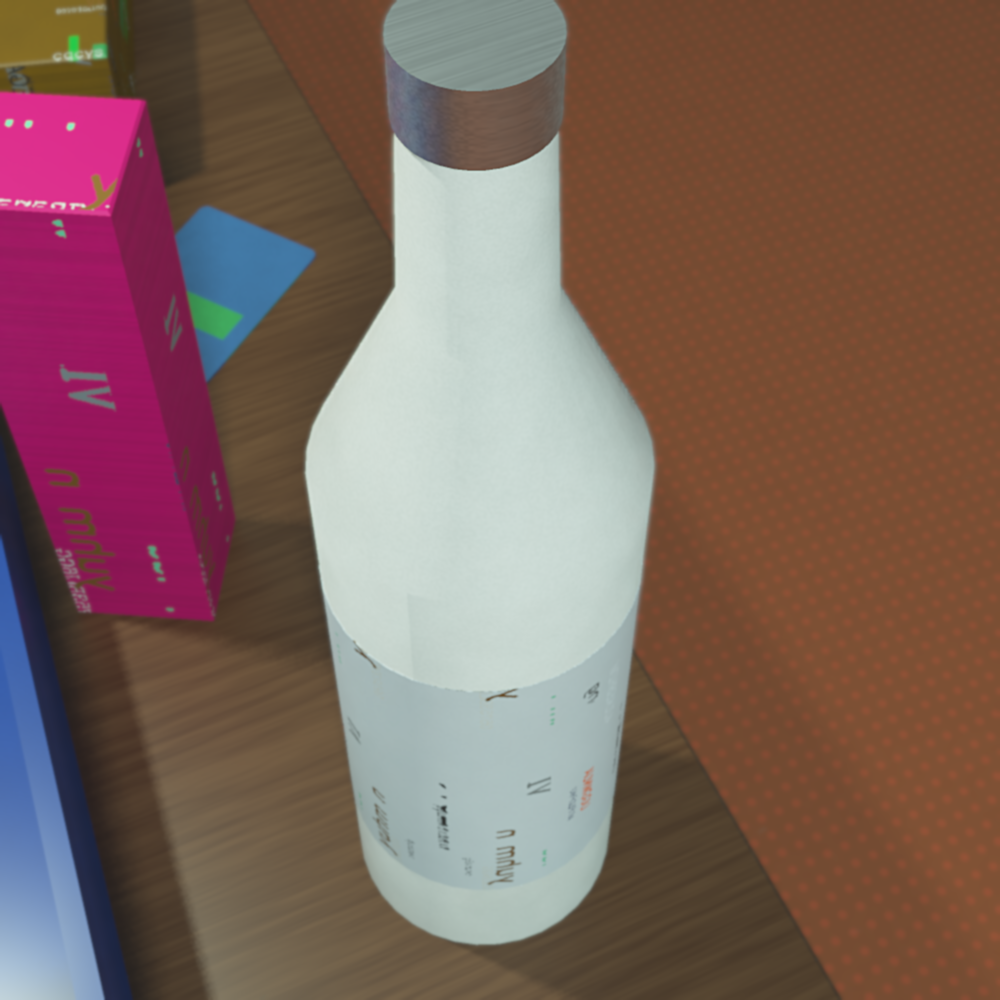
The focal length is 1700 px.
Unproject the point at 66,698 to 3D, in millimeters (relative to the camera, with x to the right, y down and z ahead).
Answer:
(-140, 64, 546)

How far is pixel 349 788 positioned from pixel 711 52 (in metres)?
1.488

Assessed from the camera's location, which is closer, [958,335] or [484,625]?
[484,625]

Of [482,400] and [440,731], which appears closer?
[482,400]

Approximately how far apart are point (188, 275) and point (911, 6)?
4.815ft

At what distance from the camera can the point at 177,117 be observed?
2.322 feet

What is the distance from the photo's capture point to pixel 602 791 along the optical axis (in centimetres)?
45.6

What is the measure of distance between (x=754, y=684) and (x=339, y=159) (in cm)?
81.3

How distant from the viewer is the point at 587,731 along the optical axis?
41.3 centimetres

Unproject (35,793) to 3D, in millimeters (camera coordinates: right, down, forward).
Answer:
(-122, 77, 444)

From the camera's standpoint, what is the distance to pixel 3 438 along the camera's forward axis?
608 millimetres

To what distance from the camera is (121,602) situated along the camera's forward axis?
0.557 metres

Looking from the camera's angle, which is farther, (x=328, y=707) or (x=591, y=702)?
(x=328, y=707)

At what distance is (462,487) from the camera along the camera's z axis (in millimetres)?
333

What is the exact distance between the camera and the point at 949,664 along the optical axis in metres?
1.412

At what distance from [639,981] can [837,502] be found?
105.9 centimetres

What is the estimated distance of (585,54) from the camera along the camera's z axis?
1865 mm
